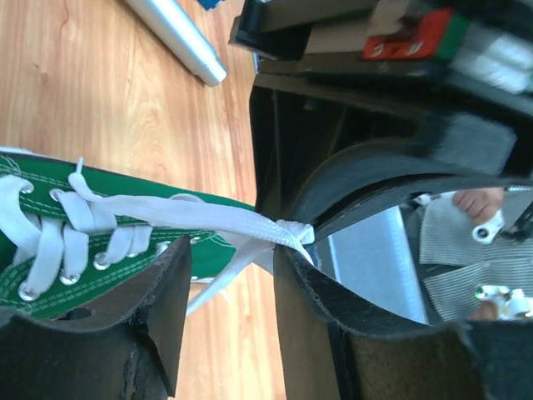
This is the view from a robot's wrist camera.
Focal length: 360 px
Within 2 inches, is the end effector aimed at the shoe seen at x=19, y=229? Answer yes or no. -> No.
